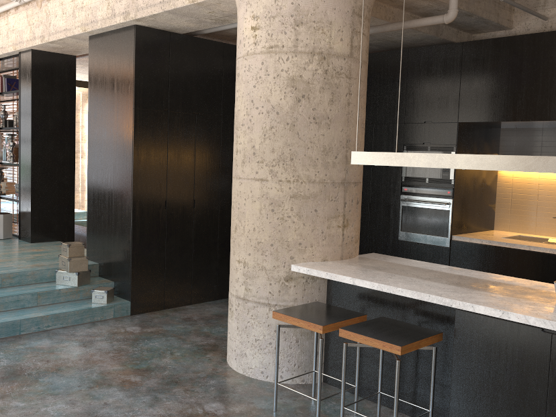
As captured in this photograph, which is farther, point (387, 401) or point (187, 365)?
point (187, 365)

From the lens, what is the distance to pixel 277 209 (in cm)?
448

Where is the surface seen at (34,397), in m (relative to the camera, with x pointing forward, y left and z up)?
(4.15, 1.69, -1.32)

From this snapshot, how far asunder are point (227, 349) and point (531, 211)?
3993 mm

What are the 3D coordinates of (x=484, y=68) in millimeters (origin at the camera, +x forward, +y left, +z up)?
(6139, -2130, 1440)

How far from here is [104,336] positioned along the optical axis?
5580mm

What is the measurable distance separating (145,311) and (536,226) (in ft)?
14.7

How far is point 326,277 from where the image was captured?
4.13 m

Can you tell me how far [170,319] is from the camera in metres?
6.20

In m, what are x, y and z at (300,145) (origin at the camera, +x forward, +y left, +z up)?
(4.42, -0.17, 0.47)

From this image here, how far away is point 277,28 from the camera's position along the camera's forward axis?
14.4 feet

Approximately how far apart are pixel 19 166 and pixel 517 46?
643 centimetres

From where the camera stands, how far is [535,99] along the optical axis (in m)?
5.78

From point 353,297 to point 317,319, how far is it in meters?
0.63

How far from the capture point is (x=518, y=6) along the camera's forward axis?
20.1 ft

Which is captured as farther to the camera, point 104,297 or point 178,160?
point 178,160

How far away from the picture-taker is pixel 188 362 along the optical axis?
16.3 ft

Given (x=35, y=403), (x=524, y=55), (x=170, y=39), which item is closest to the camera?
(x=35, y=403)

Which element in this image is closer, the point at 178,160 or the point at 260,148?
the point at 260,148

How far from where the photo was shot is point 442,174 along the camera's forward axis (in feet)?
21.4

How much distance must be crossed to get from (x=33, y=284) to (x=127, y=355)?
1.81 m

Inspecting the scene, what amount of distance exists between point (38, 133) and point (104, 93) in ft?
6.31

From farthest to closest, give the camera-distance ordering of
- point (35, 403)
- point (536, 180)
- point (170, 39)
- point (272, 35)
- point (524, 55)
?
point (536, 180) > point (170, 39) > point (524, 55) > point (272, 35) > point (35, 403)
